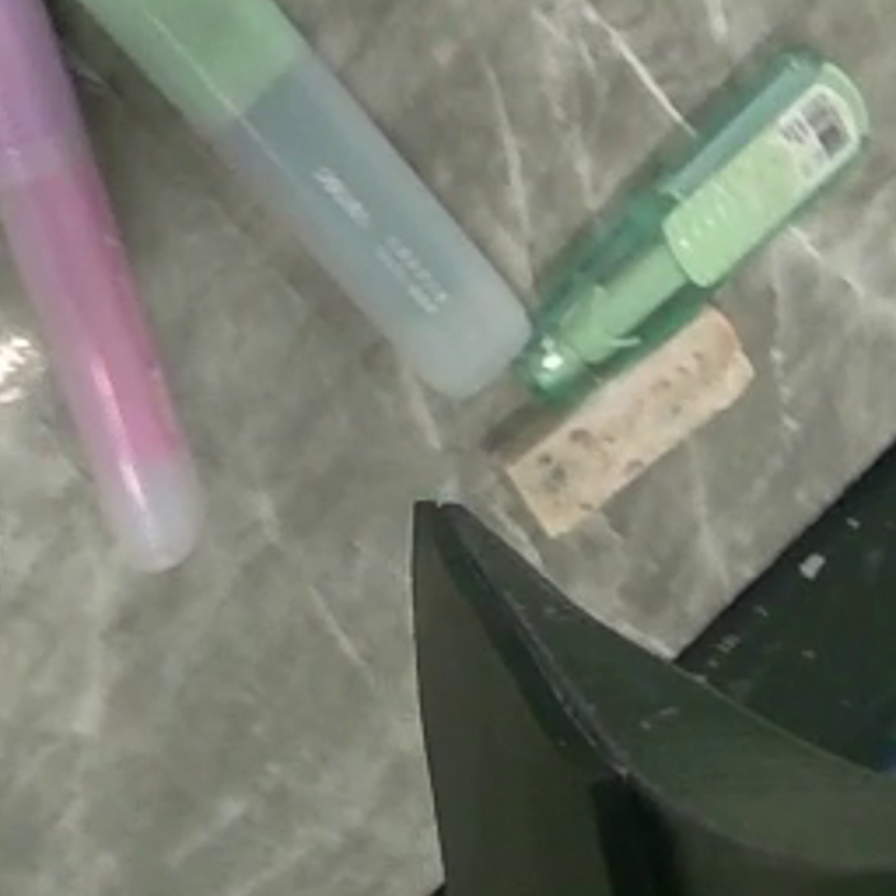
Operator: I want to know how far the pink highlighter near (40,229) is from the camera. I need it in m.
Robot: I'd estimate 0.219 meters.
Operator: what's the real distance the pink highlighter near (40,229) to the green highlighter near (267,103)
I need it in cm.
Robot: Just about 4.3 centimeters.
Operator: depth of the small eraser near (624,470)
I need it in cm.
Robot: Estimated at 27.5 centimeters.
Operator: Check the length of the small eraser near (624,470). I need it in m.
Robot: Roughly 0.054 meters.
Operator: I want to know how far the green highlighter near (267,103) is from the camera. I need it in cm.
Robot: It's about 22.8 centimeters away.
